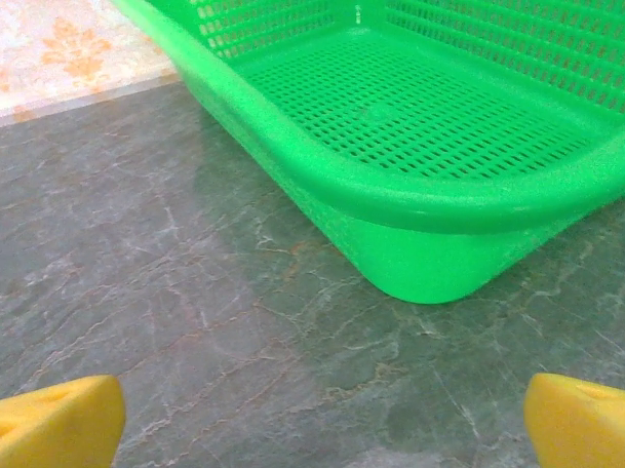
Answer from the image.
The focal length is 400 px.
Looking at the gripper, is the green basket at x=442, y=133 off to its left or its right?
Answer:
right
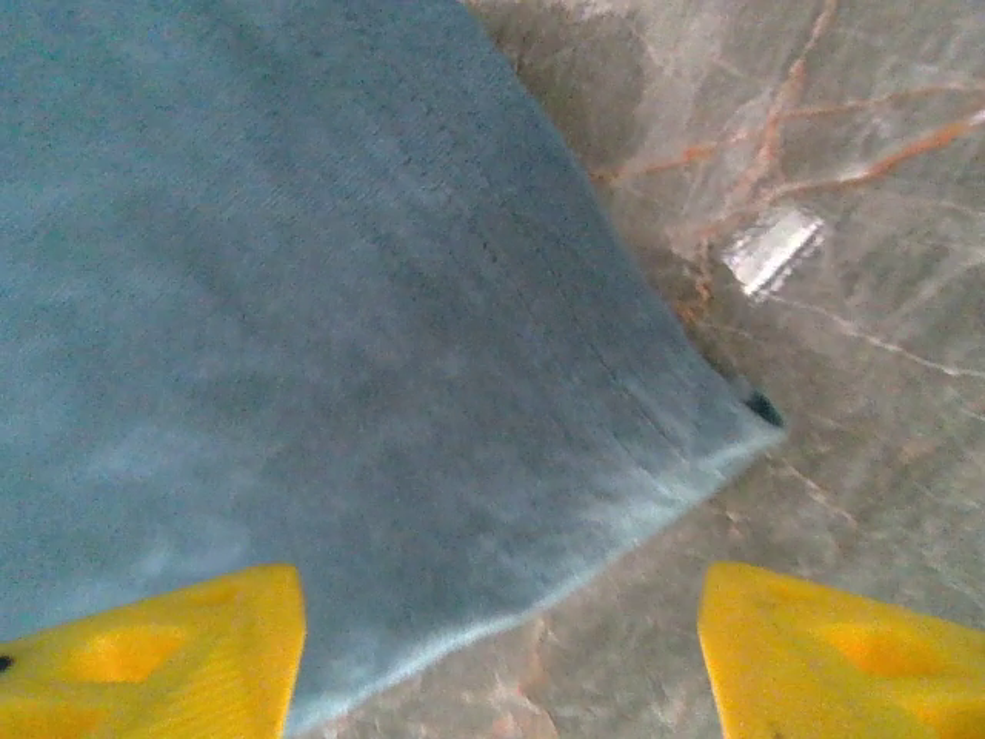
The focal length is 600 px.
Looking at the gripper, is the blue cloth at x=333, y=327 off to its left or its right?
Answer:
left
